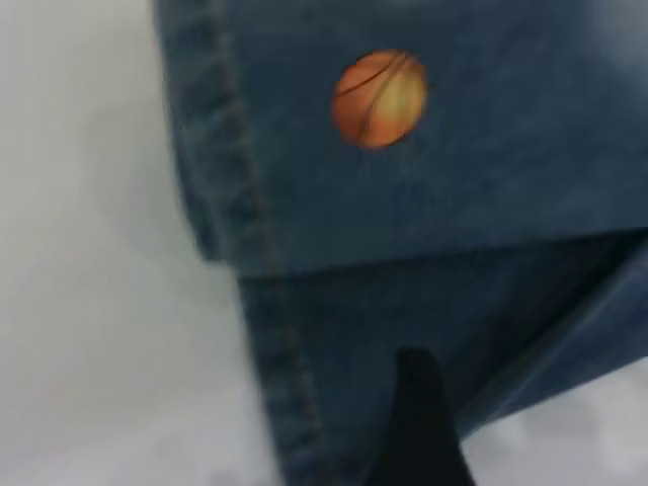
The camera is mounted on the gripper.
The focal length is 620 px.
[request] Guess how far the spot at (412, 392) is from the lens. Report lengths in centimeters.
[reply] About 10.5 centimeters.
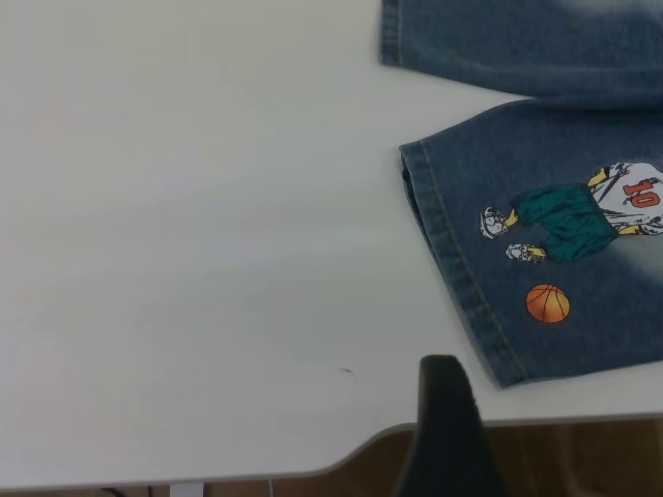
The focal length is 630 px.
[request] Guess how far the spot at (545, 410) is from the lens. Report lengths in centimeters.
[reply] About 38.5 centimeters.
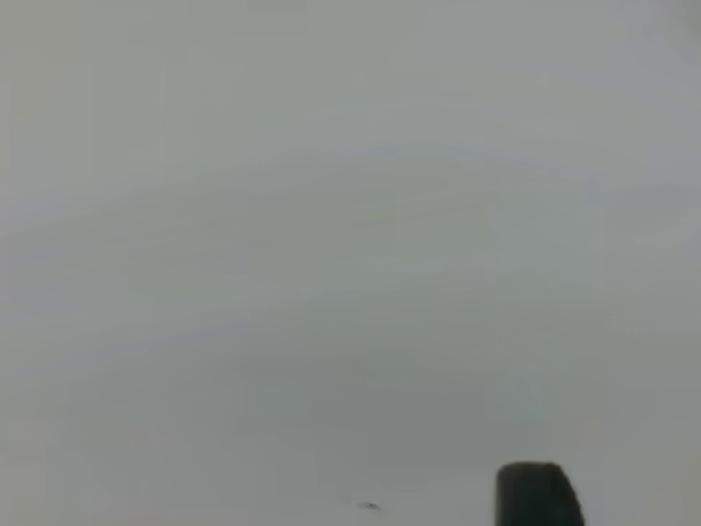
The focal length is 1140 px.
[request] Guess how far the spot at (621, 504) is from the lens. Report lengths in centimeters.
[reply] About 41.5 centimeters.
